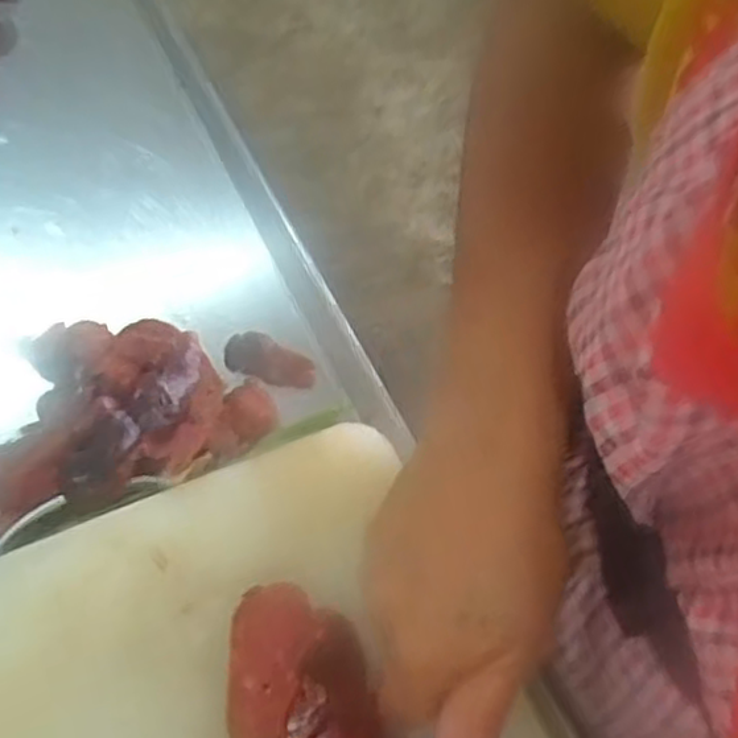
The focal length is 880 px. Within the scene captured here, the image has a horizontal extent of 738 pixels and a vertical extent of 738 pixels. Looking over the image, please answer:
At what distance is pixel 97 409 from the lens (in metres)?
0.429

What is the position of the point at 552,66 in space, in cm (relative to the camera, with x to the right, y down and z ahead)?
(7.3, -12.0, 34.7)

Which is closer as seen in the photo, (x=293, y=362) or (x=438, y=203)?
(x=293, y=362)

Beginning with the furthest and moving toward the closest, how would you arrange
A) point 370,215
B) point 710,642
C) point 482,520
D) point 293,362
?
point 370,215, point 293,362, point 482,520, point 710,642

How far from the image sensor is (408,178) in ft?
6.363

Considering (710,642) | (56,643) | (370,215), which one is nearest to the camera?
(710,642)

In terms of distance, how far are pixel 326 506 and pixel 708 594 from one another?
0.615 feet

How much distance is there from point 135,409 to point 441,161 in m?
1.621

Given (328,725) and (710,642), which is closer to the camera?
(710,642)

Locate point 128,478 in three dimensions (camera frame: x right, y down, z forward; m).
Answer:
(-0.116, 0.053, 0.429)

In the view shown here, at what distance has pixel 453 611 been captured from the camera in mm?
301

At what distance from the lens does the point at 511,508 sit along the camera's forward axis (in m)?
0.309

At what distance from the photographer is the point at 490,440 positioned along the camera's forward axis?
316mm

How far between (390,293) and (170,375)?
1248 millimetres

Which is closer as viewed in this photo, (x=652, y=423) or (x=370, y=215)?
(x=652, y=423)

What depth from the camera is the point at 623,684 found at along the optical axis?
1.107ft

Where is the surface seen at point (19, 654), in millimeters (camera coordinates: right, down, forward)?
(-145, 118, 367)

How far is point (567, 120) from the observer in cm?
34.4

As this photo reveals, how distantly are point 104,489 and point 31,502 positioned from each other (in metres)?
0.036

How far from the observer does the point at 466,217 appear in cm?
34.9

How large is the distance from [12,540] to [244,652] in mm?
137

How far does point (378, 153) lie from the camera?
6.730 ft
